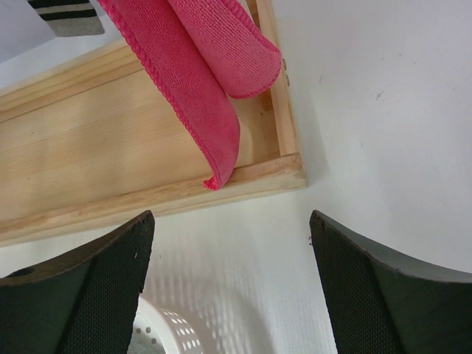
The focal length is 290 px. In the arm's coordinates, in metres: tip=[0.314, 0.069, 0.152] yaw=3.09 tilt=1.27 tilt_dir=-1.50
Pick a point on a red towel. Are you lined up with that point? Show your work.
Red towel: pixel (203, 51)
Spot straight below the gripper: (284, 251)
Gap right in the picture ≈ -0.005 m
Gap up in the picture ≈ 0.086 m
Picture right, in the arm's axes = (cos(yaw), sin(yaw)) = (cos(3.09), sin(3.09)) = (-0.999, 0.052)
Picture up, in the arm's axes = (-sin(yaw), cos(yaw)) = (-0.052, -0.999)
Move = gap right × picture right + gap up × picture up = -0.005 × (-0.999, 0.052) + 0.086 × (-0.052, -0.999) = (0.001, -0.086) m
New position = tip + move = (0.314, 0.069) + (0.001, -0.086) = (0.315, -0.017) m
Distance to move = √(0.001² + (-0.086)²) = 0.086 m
Lined up (within 0.02 m)? 0.086 ≥ 0.02, so no
